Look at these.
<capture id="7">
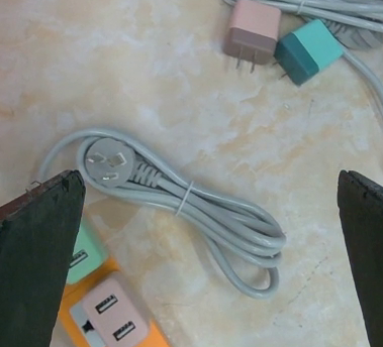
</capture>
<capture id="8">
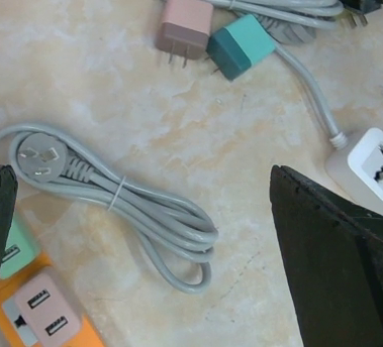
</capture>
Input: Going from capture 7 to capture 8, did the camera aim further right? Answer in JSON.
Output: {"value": "yes"}
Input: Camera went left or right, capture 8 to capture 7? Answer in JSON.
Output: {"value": "left"}
